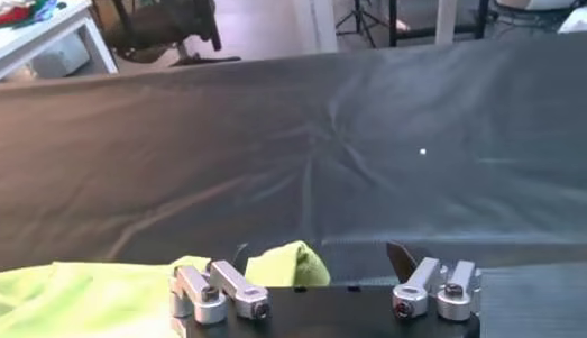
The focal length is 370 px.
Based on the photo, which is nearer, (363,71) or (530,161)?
(530,161)

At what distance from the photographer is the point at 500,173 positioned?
0.318 metres

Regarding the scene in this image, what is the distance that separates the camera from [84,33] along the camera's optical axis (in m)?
1.171

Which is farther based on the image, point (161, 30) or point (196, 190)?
point (161, 30)

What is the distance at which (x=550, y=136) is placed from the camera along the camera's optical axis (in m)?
0.341

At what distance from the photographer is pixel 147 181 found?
39.1cm

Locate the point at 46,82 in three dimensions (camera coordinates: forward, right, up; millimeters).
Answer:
(637, -424, 149)

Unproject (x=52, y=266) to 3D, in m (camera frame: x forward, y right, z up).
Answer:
(0.312, -0.202, -0.082)

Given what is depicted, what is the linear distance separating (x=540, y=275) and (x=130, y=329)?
0.276 meters

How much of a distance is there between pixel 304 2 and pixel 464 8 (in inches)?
78.05

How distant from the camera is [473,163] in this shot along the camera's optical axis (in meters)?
0.332

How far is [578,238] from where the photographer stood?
260 millimetres

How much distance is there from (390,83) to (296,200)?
0.692 ft

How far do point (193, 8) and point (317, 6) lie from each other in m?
1.041

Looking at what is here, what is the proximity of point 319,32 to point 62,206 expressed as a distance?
3.147 feet

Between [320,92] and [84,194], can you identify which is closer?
[84,194]

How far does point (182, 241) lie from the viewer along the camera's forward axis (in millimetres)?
322

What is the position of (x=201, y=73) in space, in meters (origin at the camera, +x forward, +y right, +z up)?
(0.556, -0.138, 0.143)

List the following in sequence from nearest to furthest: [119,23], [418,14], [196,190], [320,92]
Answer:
[196,190] → [320,92] → [119,23] → [418,14]

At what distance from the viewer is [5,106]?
0.594 meters

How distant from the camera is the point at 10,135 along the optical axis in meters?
0.518

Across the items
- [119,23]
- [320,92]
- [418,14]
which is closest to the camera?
[320,92]

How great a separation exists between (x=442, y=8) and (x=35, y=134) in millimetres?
1295
